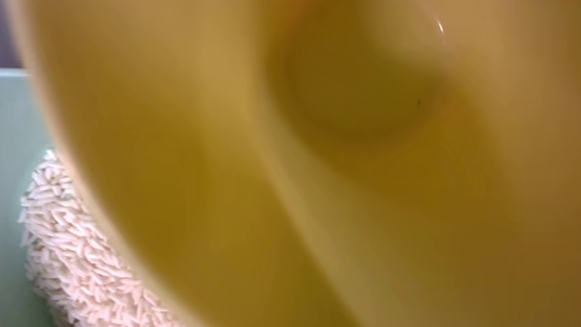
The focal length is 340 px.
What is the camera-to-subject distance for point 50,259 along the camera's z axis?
0.129m

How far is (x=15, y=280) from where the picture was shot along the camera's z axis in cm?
13.2

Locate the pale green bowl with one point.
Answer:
[0, 185]

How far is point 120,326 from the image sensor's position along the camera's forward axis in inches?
5.23

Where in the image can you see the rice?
(78, 257)

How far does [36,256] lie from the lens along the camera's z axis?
0.130m

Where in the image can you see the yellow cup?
[390, 154]

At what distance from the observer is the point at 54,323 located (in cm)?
13.7

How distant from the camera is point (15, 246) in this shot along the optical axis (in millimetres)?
129

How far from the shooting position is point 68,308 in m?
0.133
